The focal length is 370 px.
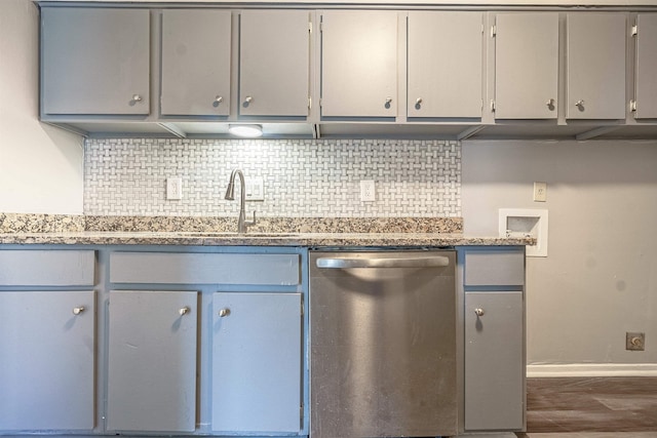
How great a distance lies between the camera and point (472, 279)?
54.6 inches

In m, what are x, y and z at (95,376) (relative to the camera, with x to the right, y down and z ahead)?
(-0.86, 0.59, 1.36)

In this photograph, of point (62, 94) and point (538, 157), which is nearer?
point (62, 94)

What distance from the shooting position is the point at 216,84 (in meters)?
1.64

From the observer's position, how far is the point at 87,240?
1329 mm

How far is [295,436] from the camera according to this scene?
1421 millimetres

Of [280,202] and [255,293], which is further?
[280,202]

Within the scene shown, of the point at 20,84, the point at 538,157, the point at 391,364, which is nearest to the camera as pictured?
the point at 391,364

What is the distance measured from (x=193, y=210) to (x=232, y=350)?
2.91 feet

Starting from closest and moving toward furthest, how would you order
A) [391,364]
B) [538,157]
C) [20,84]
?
[391,364], [20,84], [538,157]

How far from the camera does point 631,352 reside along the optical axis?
203cm

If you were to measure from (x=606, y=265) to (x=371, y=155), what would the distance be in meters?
1.43

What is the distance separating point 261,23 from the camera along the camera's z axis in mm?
1643

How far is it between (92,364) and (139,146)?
1.12m

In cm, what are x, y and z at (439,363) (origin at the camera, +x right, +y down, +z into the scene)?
(41, 53, 135)

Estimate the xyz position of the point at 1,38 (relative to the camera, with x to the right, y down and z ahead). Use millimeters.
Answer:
(-1344, -743, 1510)

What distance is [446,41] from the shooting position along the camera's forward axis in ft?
5.43

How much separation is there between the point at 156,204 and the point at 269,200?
1.97 feet

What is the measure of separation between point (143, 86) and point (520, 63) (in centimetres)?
170

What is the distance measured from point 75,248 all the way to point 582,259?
243cm

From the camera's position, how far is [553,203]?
79.7 inches

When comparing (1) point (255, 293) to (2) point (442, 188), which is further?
(2) point (442, 188)

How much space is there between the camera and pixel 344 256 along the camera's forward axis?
4.41 feet
